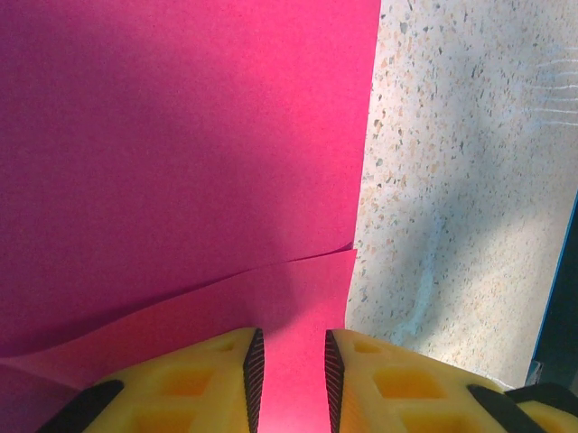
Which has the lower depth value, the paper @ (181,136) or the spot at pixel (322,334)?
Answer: paper @ (181,136)
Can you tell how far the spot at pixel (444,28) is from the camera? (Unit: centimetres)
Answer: 12.9
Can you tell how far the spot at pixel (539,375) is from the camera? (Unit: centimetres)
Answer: 52.1
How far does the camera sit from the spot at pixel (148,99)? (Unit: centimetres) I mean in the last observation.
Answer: 6.3
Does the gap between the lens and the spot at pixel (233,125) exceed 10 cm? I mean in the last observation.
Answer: No.
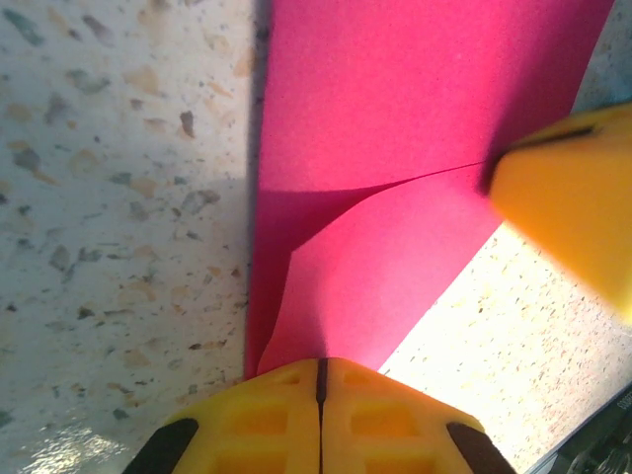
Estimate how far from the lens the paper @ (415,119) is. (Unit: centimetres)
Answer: 7.7
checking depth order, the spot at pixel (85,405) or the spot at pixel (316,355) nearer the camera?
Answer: spot at pixel (85,405)
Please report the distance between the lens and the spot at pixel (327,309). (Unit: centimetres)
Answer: 8.5
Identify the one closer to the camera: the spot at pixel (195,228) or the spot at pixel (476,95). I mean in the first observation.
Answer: spot at pixel (195,228)
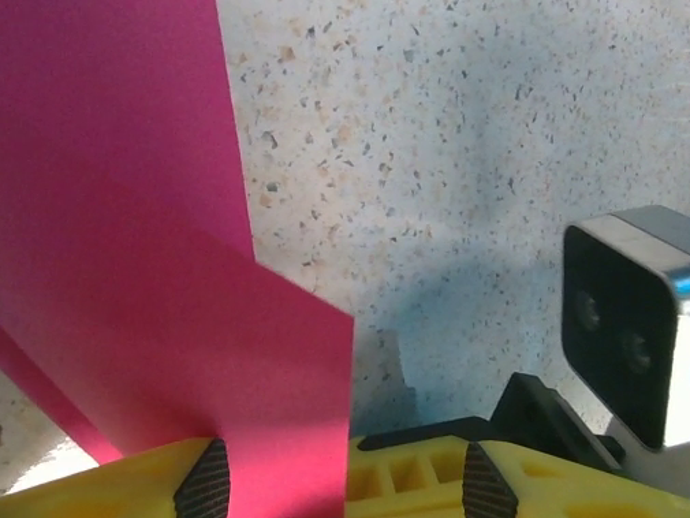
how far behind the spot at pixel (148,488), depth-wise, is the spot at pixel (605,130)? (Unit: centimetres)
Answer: 18.4
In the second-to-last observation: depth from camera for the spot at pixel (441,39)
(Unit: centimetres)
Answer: 7.2
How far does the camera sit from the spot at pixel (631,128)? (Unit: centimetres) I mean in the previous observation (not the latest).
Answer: 8.1
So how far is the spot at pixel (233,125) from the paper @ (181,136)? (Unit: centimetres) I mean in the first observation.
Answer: 1.2
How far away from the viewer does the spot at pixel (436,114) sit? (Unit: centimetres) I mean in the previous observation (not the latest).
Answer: 8.0
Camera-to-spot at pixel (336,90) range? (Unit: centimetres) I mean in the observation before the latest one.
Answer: 6.5
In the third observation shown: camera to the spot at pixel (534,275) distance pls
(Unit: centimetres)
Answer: 22.5
